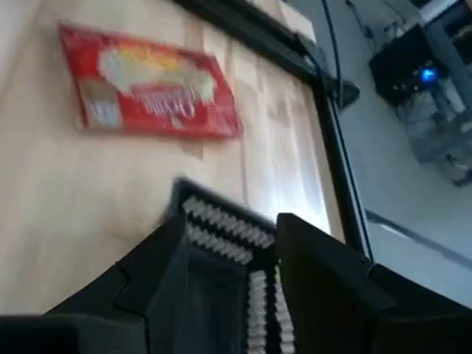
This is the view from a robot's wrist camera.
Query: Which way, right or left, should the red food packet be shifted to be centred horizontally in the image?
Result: Right.
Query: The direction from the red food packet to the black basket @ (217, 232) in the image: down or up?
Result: Down.
